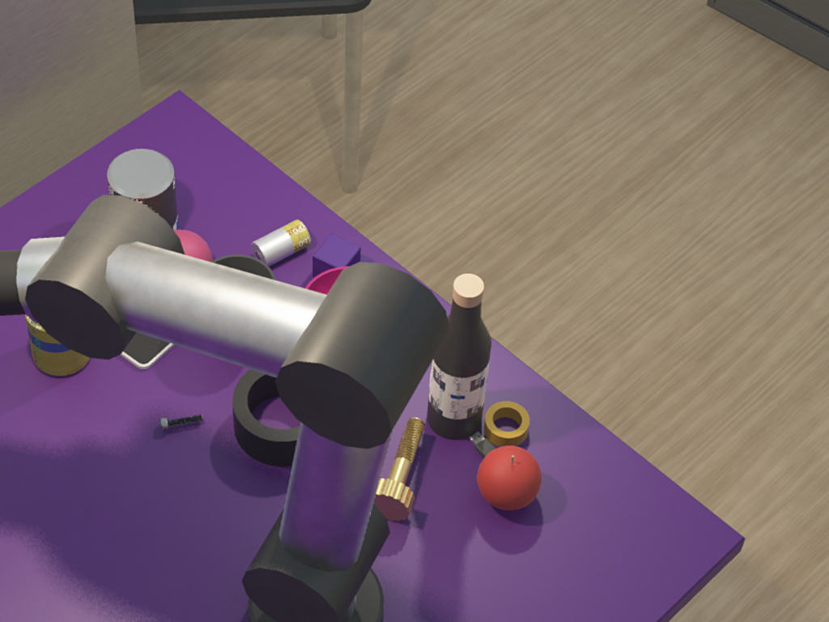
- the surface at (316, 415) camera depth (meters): 1.57
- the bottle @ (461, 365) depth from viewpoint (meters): 1.99
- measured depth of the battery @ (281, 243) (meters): 2.21
